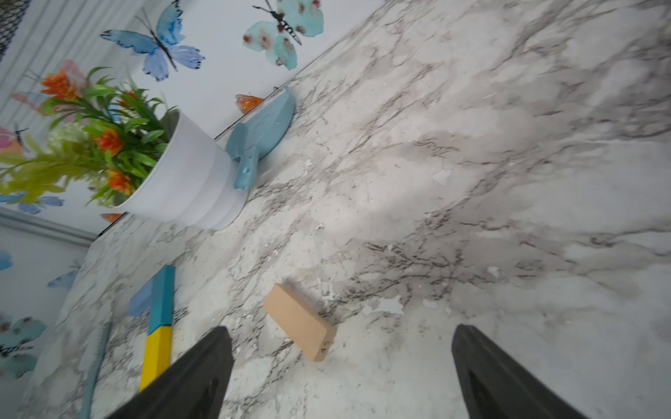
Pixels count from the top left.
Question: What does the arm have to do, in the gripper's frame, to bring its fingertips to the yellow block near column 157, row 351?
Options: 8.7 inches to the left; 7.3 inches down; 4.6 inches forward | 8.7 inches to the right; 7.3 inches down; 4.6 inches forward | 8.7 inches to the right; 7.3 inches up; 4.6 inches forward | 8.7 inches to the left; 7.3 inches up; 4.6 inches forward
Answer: 8.7 inches to the left; 7.3 inches down; 4.6 inches forward

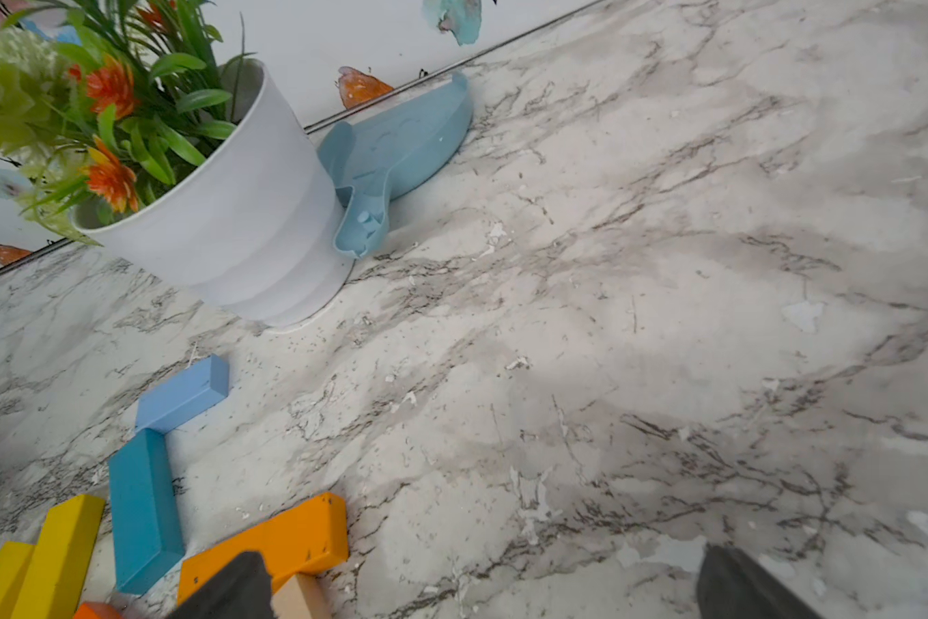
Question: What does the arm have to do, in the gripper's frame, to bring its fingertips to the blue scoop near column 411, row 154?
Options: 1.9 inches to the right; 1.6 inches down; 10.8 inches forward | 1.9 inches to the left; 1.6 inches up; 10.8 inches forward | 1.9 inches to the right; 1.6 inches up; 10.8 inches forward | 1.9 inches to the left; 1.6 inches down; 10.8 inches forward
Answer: 1.9 inches to the left; 1.6 inches up; 10.8 inches forward

